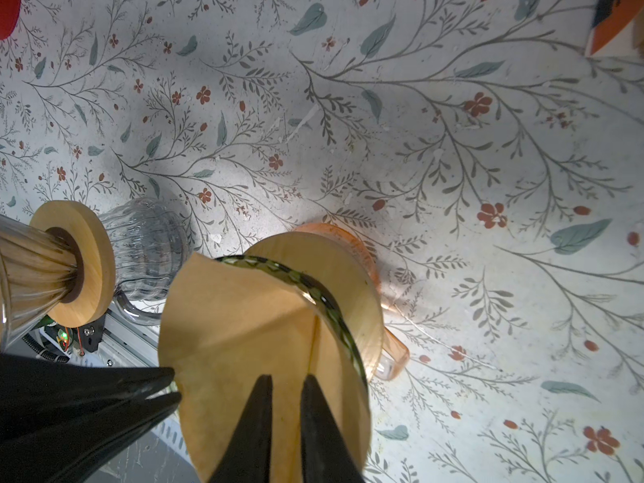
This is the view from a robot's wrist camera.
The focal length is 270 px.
Checking the surface at [473, 411] against the surface at [50, 277], the farther from the camera turns out to be the surface at [473, 411].
Checking the surface at [563, 124] against the surface at [27, 26], the farther from the camera turns out to be the surface at [27, 26].
Checking the surface at [184, 373] against the surface at [373, 67], the farther from the camera turns out to be the surface at [373, 67].
